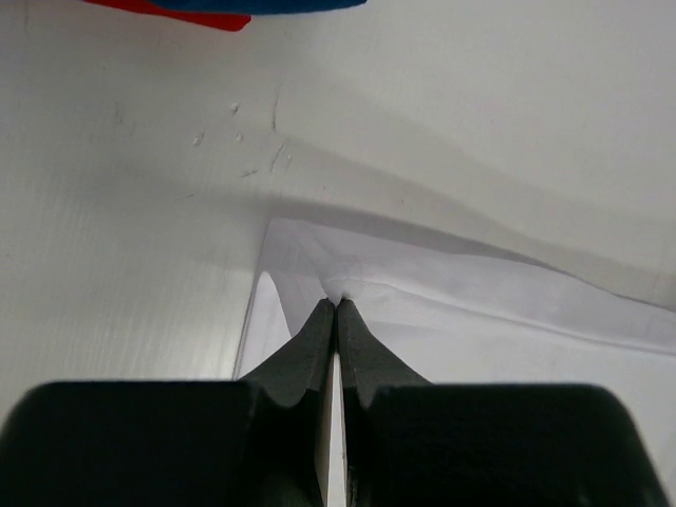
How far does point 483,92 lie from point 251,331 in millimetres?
192

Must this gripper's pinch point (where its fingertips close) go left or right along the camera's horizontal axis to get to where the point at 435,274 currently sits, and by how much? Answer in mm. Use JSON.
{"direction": "right", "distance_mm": 60}

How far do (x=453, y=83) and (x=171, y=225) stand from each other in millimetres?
173

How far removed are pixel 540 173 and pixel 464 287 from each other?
0.296ft

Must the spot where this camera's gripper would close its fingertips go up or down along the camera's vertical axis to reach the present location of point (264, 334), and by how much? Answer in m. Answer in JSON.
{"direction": "down", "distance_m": 0.024}

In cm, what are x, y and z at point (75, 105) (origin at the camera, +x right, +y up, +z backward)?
(-11.6, 6.8, -18.0)

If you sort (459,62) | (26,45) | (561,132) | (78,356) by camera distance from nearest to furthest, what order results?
(26,45)
(78,356)
(459,62)
(561,132)

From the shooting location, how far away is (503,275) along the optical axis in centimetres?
27.4

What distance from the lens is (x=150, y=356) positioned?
0.694ft

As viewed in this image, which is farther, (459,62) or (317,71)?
(459,62)

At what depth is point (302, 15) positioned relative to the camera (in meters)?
0.203

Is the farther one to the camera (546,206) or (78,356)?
(546,206)

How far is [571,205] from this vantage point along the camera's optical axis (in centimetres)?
28.3

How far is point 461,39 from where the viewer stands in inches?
9.14

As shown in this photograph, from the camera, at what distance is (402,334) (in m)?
0.256

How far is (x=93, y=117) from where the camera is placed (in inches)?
7.21

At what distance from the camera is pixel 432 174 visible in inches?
9.57

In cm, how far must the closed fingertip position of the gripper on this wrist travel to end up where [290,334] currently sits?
9.0

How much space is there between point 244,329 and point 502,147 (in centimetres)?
18.8

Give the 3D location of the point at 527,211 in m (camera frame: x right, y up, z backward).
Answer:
(0.123, 0.032, -0.271)

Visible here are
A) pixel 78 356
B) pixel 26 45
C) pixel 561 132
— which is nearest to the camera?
pixel 26 45

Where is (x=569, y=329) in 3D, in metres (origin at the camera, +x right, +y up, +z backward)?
(0.170, -0.051, -0.306)

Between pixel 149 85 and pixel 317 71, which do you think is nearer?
pixel 149 85

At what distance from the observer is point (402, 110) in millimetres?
229

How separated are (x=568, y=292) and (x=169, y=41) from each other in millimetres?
294

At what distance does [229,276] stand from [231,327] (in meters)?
0.029

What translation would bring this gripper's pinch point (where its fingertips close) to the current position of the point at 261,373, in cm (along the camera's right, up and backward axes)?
(-1.4, -0.5, 6.8)
